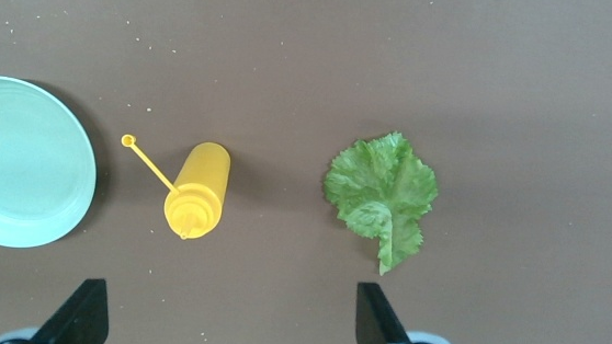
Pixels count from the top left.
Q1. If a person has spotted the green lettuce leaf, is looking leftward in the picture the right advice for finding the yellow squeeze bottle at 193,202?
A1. yes

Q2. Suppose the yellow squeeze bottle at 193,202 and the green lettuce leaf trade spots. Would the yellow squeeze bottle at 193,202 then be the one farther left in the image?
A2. no

